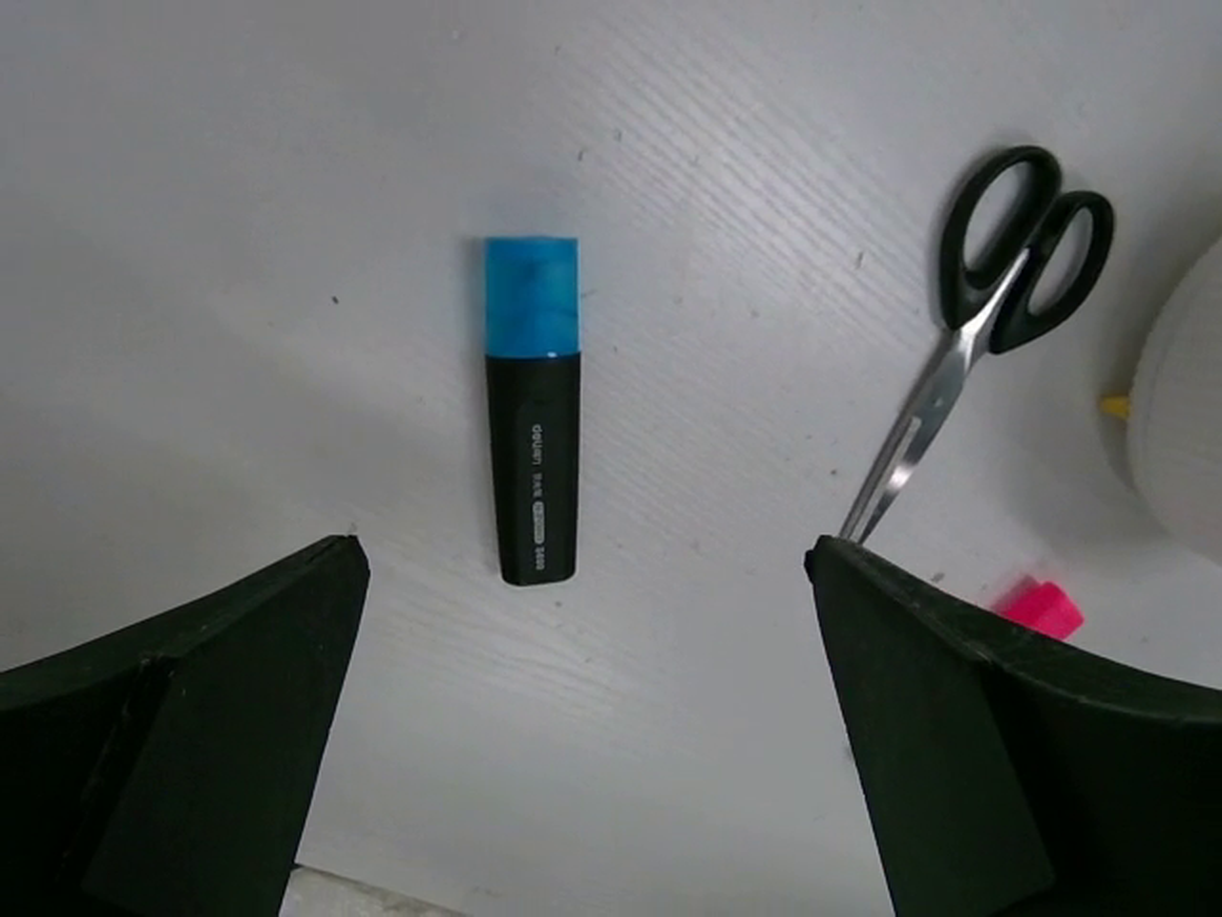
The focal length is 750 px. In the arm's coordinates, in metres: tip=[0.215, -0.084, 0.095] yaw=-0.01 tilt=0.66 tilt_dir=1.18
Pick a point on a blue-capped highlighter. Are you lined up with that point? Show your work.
Blue-capped highlighter: at (531, 362)
Going straight down, the gripper lands at: (525, 457)
Error right in the image ≈ 0.003 m
Error up in the image ≈ 0.028 m
Image right, in the arm's axes = (cos(yaw), sin(yaw)) = (cos(-0.01), sin(-0.01)) = (1.000, -0.010)
Image up, in the arm's axes = (-sin(yaw), cos(yaw)) = (0.010, 1.000)
Move = error right · image right + error up · image up = 0.003 · (1.000, -0.010) + 0.028 · (0.010, 1.000) = (0.003, 0.028) m
New position = tip + move = (0.215, -0.084) + (0.003, 0.028) = (0.218, -0.056) m
Distance to move = √(0.003² + 0.028²) = 0.028 m
Lined up (within 0.02 m)? 0.028 ≥ 0.02, so no
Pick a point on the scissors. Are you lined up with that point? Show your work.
Scissors: at (986, 295)
Going straight down, the gripper lands at: (525, 457)
Error right in the image ≈ 0.160 m
Error up in the image ≈ 0.044 m
Image right, in the arm's axes = (cos(yaw), sin(yaw)) = (cos(-0.01), sin(-0.01)) = (1.000, -0.010)
Image up, in the arm's axes = (-sin(yaw), cos(yaw)) = (0.010, 1.000)
Move = error right · image right + error up · image up = 0.160 · (1.000, -0.010) + 0.044 · (0.010, 1.000) = (0.160, 0.042) m
New position = tip + move = (0.215, -0.084) + (0.160, 0.042) = (0.375, -0.042) m
Distance to move = √(0.160² + 0.042²) = 0.165 m
Lined up (within 0.02 m)? 0.165 ≥ 0.02, so no
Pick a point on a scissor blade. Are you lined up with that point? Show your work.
Scissor blade: at (940, 386)
Going straight down, the gripper lands at: (525, 457)
Error right in the image ≈ 0.149 m
Error up in the image ≈ 0.011 m
Image right, in the arm's axes = (cos(yaw), sin(yaw)) = (cos(-0.01), sin(-0.01)) = (1.000, -0.010)
Image up, in the arm's axes = (-sin(yaw), cos(yaw)) = (0.010, 1.000)
Move = error right · image right + error up · image up = 0.149 · (1.000, -0.010) + 0.011 · (0.010, 1.000) = (0.149, 0.010) m
New position = tip + move = (0.215, -0.084) + (0.149, 0.010) = (0.364, -0.074) m
Distance to move = √(0.149² + 0.010²) = 0.149 m
Lined up (within 0.02 m)? 0.149 ≥ 0.02, so no
